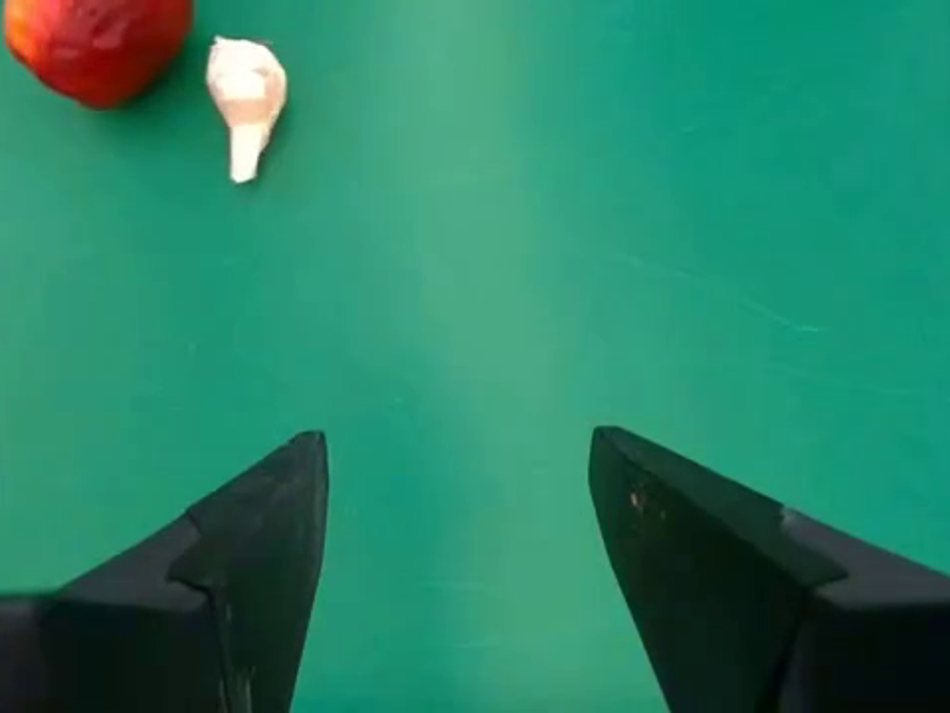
Which one, the garlic bulb or the apple, is not the rightmost of the two?
the apple
Does nudging the garlic bulb toward the left edge of the picture mean closing in on the apple sideways?
yes
